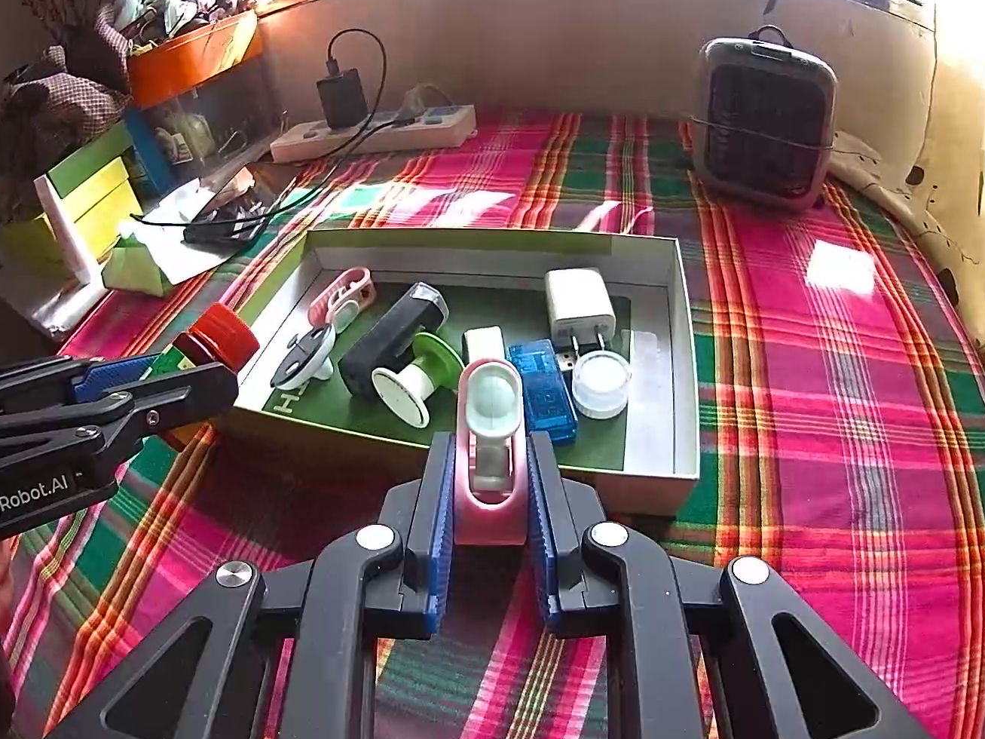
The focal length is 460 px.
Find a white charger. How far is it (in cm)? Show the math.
Location: (577, 302)
Opposite edges: (548, 312), (611, 305)
Size in the image = √((611 − 548)² + (312 − 305)²) = 63 px
True size ≈ 3.3 cm
Distance from the camera = focal length × true size / size in the image = 460 × 3.3 / 63 = 24.1 cm
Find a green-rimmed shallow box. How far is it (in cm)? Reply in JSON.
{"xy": [640, 455], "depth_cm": 19.1}
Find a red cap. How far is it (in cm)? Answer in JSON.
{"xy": [221, 332], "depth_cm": 15.7}
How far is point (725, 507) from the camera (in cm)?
16.7
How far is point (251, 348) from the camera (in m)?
0.166
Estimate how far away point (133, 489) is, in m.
0.202
